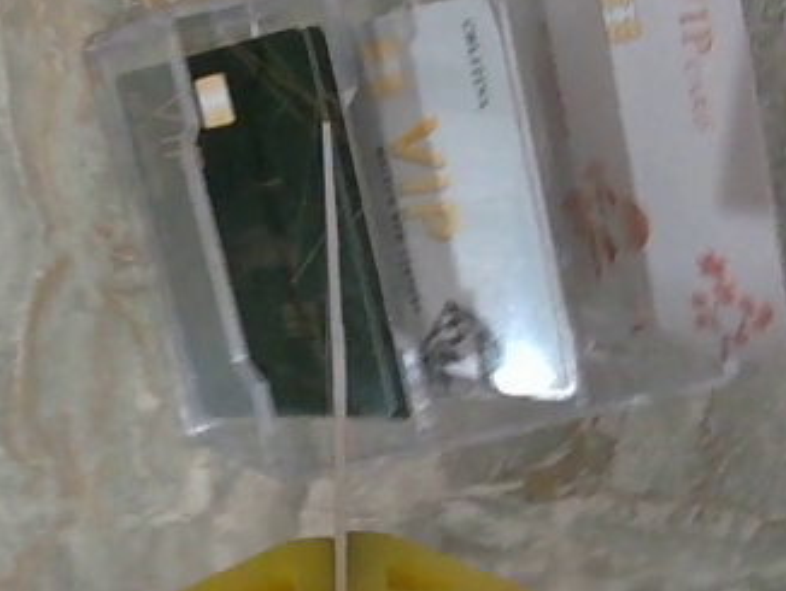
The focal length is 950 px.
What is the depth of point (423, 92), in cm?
19.9
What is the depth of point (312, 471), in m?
0.24
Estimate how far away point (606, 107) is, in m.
0.20
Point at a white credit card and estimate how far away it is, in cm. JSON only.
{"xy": [456, 174], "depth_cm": 20.0}
